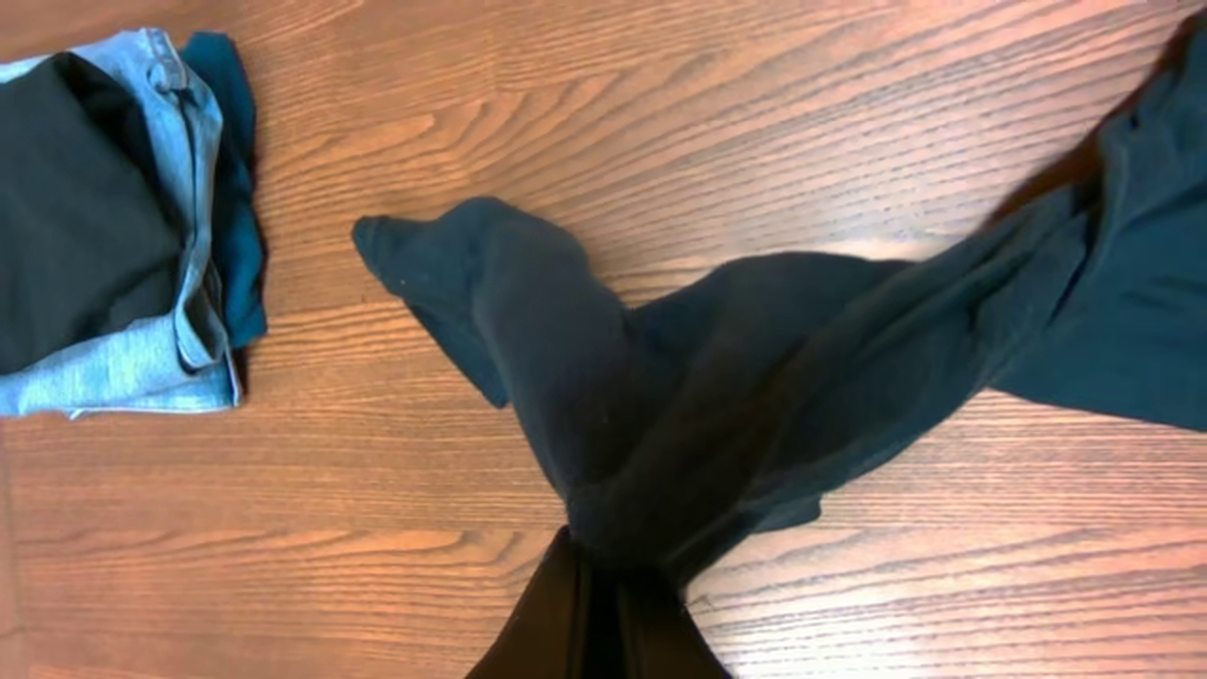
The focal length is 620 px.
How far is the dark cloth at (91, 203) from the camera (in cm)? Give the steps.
Actual span: about 16.5 cm
Edge pixels: (91, 65), (91, 336)
Apparent span = 336 - 65 = 271 px
Depth = focal length * actual span / apparent span = 620 * 16.5 / 271 = 37.7 cm
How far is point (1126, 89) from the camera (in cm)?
30.2
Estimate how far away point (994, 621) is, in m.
0.328
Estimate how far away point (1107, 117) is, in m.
0.305
